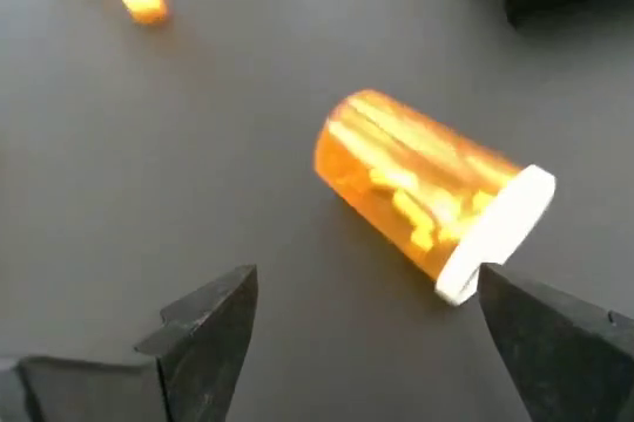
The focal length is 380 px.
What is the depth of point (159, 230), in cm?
16.2
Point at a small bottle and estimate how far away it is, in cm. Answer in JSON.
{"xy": [454, 203], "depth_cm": 11.2}
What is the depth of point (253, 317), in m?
0.099
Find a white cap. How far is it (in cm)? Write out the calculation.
Position in the image: (491, 240)
Endpoints: (445, 299), (546, 171)
Size in the image = √((546 − 445)² + (299 − 171)²) = 163 px
True size ≈ 5.0 cm
Distance from the camera = focal length × true size / size in the image = 380 × 5.0 / 163 = 11.7 cm
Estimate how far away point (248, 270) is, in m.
0.099
